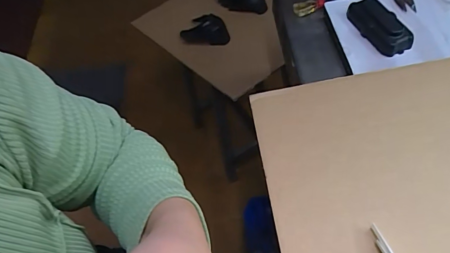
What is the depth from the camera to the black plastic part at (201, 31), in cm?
96.9
